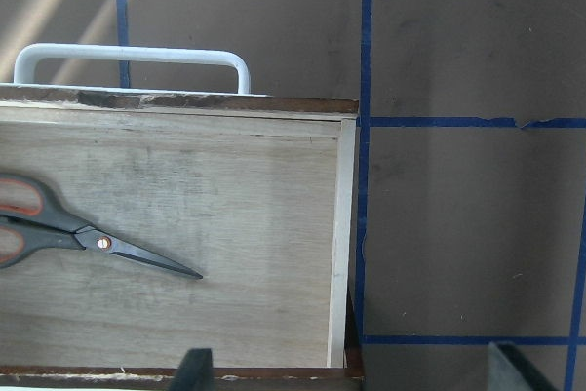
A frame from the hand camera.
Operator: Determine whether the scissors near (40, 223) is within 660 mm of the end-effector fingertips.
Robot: Yes.
